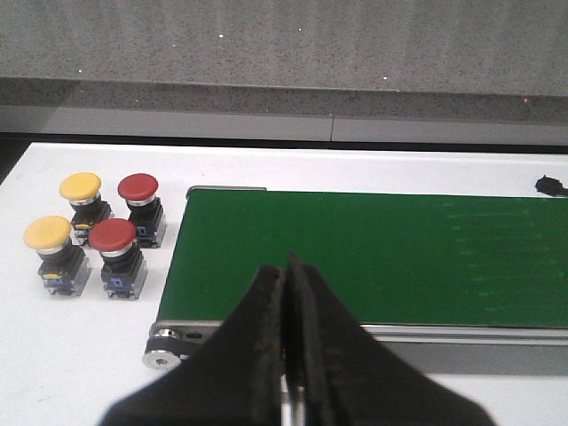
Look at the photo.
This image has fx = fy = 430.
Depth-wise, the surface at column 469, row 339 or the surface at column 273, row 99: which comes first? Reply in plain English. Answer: The surface at column 469, row 339 is closest.
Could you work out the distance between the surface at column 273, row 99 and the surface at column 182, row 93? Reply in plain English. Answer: It's about 11.6 cm.
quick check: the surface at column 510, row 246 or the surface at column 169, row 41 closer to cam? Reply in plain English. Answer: The closer one is the surface at column 510, row 246.
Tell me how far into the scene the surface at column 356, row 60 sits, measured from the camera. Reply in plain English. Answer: 60.4 cm or so.
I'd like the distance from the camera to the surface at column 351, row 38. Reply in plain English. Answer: The depth is 66.0 cm.
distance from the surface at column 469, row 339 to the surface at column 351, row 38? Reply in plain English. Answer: Straight line: 47.5 cm.
